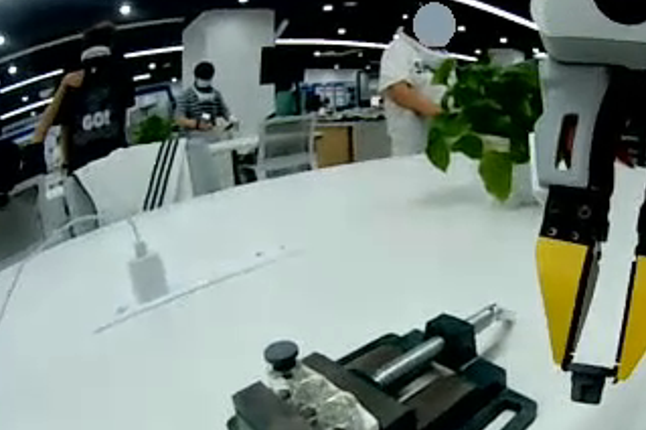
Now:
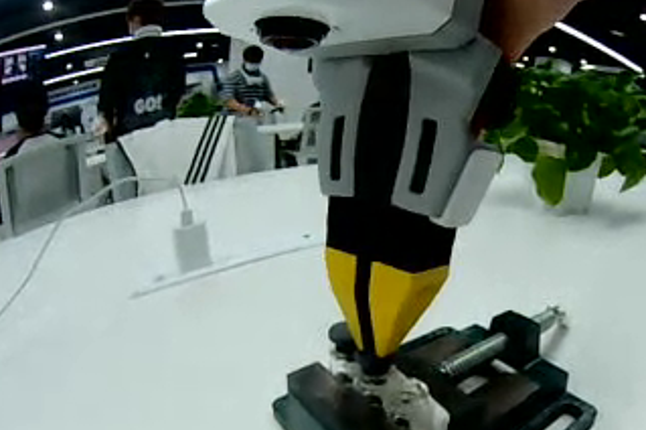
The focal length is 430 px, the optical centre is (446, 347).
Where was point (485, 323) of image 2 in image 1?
[422, 327]
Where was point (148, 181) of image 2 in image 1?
[108, 211]
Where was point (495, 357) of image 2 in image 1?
[432, 360]
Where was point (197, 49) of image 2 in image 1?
[150, 70]
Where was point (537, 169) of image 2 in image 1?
[483, 165]
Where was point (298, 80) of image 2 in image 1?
[248, 93]
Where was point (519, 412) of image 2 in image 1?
[456, 413]
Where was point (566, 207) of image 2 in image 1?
[516, 201]
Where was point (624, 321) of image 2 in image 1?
hidden
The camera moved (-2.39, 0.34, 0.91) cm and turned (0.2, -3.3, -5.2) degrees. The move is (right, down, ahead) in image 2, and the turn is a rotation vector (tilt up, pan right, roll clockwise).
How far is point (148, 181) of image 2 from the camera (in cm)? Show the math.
In image 1: (108, 211)
Lens distortion: too large to triangulate
Depth ≈ 79.9 cm
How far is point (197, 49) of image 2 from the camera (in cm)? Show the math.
In image 1: (150, 70)
Lens distortion: too large to triangulate
Depth ≈ 386.4 cm
